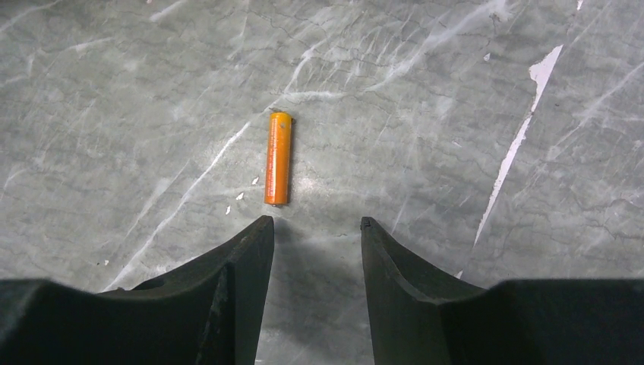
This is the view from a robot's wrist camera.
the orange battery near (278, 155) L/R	left
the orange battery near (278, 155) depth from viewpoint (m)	0.152
